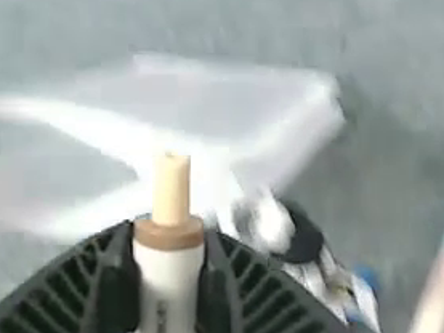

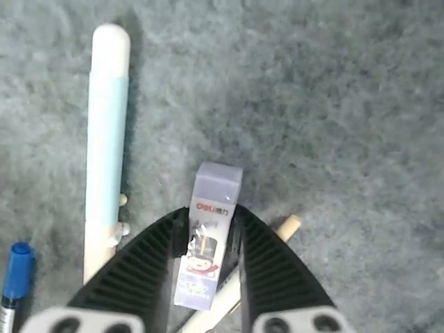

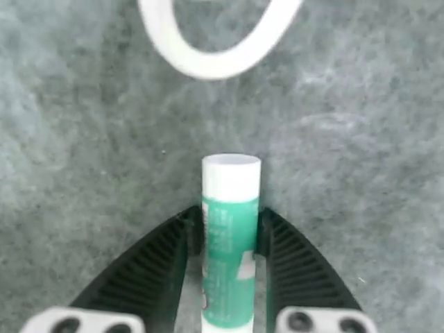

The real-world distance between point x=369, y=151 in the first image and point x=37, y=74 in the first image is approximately 28.1 cm.
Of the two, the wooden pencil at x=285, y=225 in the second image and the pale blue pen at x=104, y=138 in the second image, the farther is the wooden pencil.
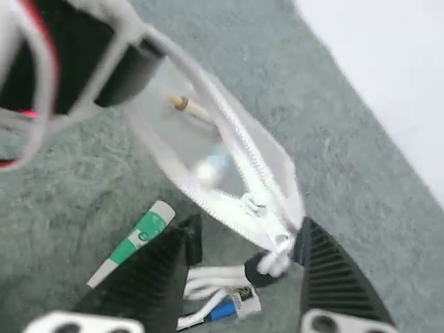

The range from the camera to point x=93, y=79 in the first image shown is 55.0 cm.
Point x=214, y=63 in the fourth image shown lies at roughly 43.6 cm from the camera.
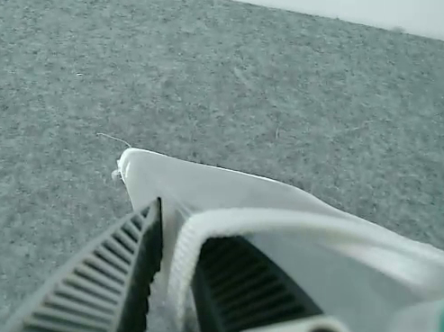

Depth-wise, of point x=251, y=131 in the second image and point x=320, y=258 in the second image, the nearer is point x=251, y=131 in the second image.
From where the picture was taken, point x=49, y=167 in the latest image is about 28.8 cm away.
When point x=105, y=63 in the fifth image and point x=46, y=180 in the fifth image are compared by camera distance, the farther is point x=105, y=63 in the fifth image.
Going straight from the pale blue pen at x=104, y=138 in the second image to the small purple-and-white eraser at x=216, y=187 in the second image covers 4.3 cm.
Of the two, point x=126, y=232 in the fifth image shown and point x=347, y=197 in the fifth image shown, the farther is point x=347, y=197 in the fifth image shown.
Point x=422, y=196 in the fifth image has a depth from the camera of 31.4 cm.
